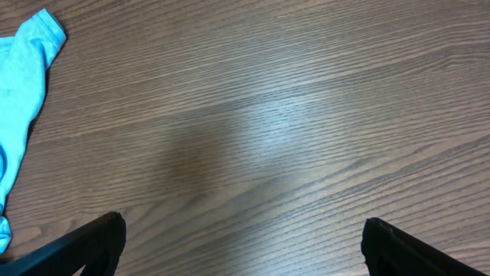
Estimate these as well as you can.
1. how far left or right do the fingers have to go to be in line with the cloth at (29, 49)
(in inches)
It comes to 8.8 in to the left.
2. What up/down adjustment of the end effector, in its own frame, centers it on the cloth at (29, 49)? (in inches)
Go 1.7 in up.
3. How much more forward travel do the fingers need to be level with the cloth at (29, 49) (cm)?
19.8 cm in the pointing direction.
